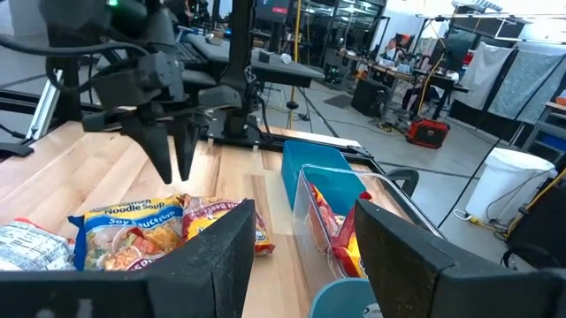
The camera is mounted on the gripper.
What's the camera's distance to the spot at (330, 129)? about 346.2 centimeters
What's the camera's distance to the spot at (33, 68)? about 320.5 centimeters
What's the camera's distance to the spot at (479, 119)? about 421.7 centimeters
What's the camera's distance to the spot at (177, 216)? about 37.5 centimeters
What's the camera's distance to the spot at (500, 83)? about 401.9 centimeters
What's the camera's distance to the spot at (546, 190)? about 188.6 centimeters
